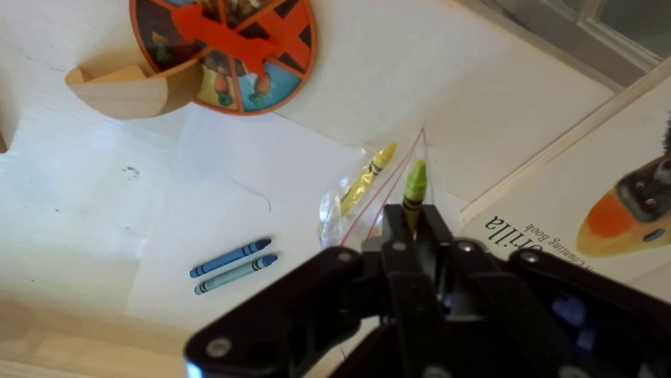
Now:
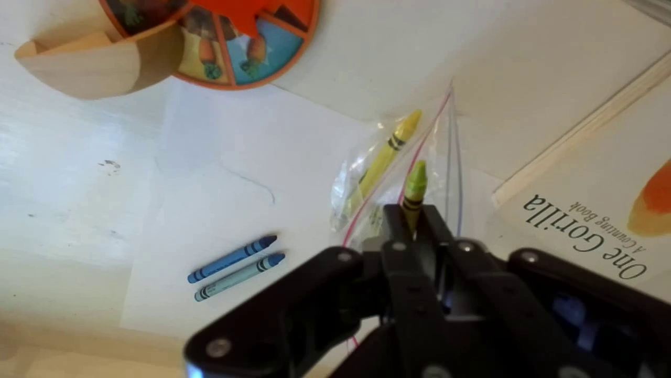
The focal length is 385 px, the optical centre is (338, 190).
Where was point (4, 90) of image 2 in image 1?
[49, 105]
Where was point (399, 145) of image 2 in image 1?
[377, 171]
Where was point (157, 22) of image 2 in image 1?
[182, 60]
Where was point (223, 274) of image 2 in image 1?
[221, 271]
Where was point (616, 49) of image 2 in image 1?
[560, 100]
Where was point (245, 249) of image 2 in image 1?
[242, 249]
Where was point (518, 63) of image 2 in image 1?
[479, 107]
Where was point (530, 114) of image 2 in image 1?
[490, 148]
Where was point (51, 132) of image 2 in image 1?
[84, 141]
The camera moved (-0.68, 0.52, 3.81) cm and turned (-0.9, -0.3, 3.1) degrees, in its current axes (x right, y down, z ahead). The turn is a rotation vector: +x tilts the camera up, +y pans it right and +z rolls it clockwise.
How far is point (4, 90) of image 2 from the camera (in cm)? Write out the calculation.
Match in image 1: (49, 105)
Lens distortion: small
Without the rotation = (49, 105) rotated by (0.9, 0.3, -3.1) degrees = (47, 115)
Disparity in x = 47 - 4 = 43 px
Pixels from centre = 47 - 338 = -291 px
Depth = (focal length × move right - pixels from centre × move ahead) / disparity = (385 × (-0.68) - (-291) × 3.81) / 43 = (-261.8 - (-1108.71)) / 43 = 846.91 / 43 = 19.7 cm
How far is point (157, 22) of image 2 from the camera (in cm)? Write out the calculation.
Match in image 1: (182, 60)
Lens distortion: small
Without the rotation = (182, 60) rotated by (0.9, 0.3, -3.1) degrees = (177, 62)
Disparity in y = 62 - 22 = 40 px
Pixels from centre = 62 - 190 = -128 px
Depth = (focal length × move down - pixels from centre × move ahead) / disparity = (385 × 0.52 - (-128) × 3.81) / 40 = (200.2 - (-487.68)) / 40 = 687.88 / 40 = 17.2 cm
